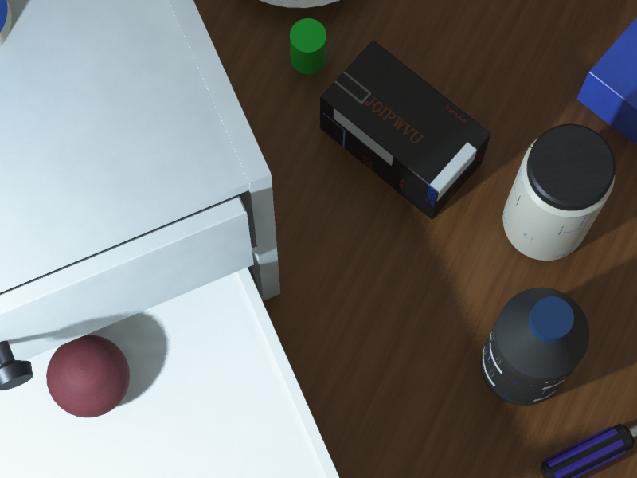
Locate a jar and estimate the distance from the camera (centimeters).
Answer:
(559,191), 118.4 centimeters

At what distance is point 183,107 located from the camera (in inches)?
40.47

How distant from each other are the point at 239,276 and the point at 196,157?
0.194m

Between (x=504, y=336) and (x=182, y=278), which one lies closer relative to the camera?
(x=182, y=278)

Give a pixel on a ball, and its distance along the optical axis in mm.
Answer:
(87, 376), 1218 mm

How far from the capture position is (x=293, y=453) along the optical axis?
1.266 meters

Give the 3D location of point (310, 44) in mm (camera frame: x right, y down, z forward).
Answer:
(-7, -157, 1324)

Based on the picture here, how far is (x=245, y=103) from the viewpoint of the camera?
1.361 metres

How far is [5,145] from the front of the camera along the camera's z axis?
1021mm

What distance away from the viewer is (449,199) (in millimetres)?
1336

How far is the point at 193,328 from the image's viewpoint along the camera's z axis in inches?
50.85

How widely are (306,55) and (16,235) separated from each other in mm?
395

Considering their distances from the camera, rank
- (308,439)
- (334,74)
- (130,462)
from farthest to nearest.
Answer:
(334,74)
(130,462)
(308,439)

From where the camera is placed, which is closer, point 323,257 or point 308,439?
point 308,439

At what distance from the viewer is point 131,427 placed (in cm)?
127.1

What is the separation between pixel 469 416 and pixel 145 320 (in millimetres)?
266

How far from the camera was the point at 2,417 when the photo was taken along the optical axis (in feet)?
4.174

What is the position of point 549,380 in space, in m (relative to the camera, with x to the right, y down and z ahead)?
(0.167, 0.103, 1.191)

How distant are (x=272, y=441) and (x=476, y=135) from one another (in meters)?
0.285
